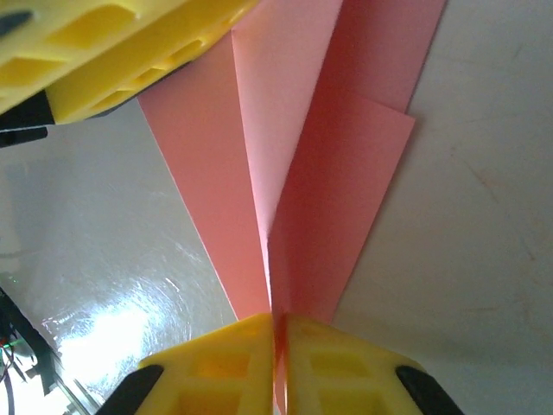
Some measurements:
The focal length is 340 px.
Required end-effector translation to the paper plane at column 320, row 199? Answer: I'd say 0.010 m right, 0.036 m up and 0.008 m forward.
